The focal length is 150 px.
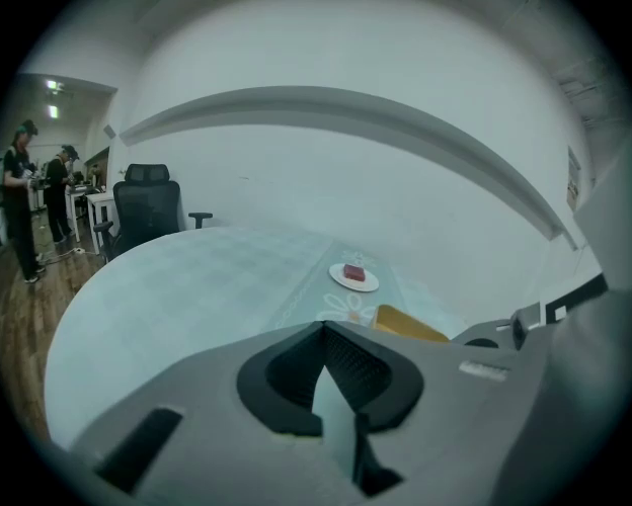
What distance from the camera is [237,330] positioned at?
212 mm

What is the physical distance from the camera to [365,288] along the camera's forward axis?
41.1 cm

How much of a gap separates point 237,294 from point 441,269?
3.572ft

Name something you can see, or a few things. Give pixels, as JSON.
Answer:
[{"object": "black office chair", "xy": [147, 204]}]

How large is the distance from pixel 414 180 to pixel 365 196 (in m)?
0.296

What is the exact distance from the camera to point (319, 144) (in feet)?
2.378

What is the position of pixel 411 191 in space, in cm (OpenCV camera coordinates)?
(52.2, -33.3, 71.8)

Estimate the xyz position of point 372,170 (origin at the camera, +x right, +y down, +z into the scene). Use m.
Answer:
(0.299, -0.439, 0.725)

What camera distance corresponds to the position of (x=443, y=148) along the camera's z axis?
60.5 centimetres

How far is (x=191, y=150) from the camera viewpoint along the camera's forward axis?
832 millimetres

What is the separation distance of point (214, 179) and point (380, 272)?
3.795ft

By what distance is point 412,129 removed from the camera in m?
0.608

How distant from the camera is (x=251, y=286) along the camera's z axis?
0.320 meters

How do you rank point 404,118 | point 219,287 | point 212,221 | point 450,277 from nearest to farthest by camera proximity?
point 219,287 → point 404,118 → point 450,277 → point 212,221

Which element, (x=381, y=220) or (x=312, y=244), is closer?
(x=312, y=244)

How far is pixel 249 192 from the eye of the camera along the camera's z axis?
86.9 centimetres

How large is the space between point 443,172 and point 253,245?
103.8 centimetres

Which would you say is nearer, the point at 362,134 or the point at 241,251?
the point at 241,251
